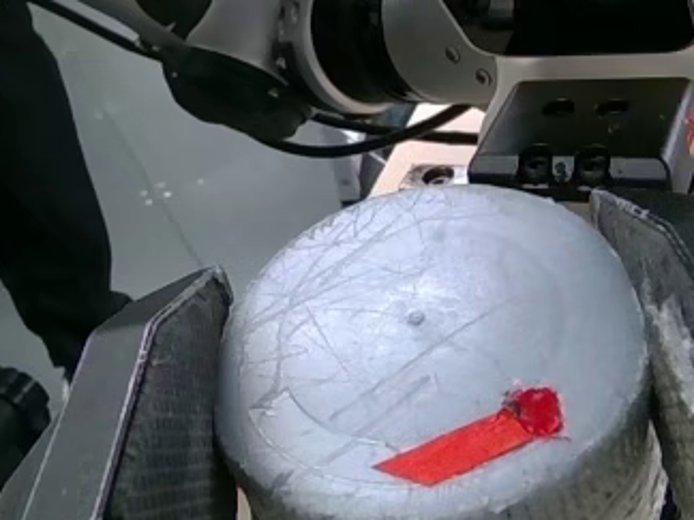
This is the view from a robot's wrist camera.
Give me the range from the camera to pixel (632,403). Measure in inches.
The camera is 3.0 in from pixel (632,403).
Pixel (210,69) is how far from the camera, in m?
Looks like 0.313 m.
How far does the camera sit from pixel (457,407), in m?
Its depth is about 0.078 m.
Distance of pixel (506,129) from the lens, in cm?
Pixel (506,129) sits about 15.4 cm away.
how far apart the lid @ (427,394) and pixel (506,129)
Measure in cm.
About 8.5 cm apart.
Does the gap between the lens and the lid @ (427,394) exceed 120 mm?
no
